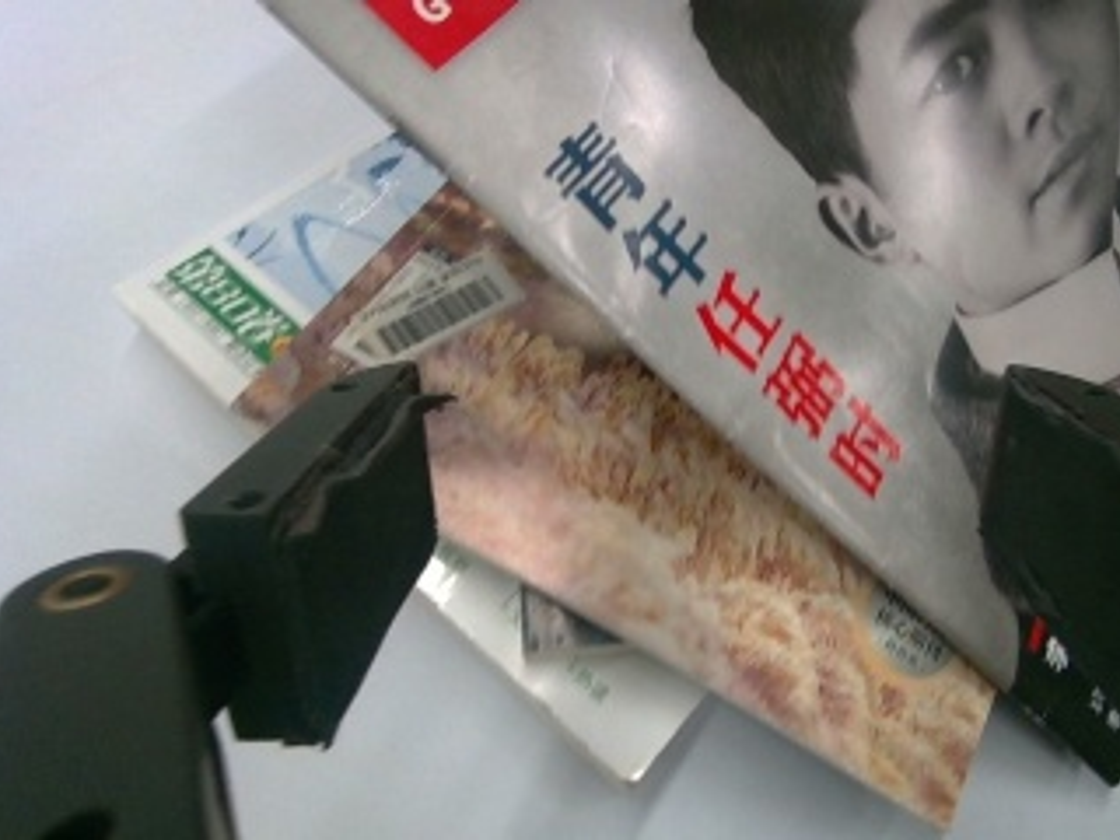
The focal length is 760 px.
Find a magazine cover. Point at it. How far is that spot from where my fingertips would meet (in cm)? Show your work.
Where the fingertips would meet: at (727, 432), depth ≈ 11.2 cm
Magazine cover: at (596, 491), depth ≈ 17.3 cm
Forward = object depth - fingertip depth = 17.3 - 11.2 = 6.1 cm
Right of the fingertips ≈ -2.4 cm
Down from the fingertips ≈ 1.5 cm
Distance = sqrt(forward^2 + right^2 + down^2) = sqrt(6.1^2 + (-2.4)^2 + 1.5^2) = 6.7 cm
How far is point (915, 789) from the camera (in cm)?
15.5
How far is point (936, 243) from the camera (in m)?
0.175
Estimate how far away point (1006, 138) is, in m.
0.178
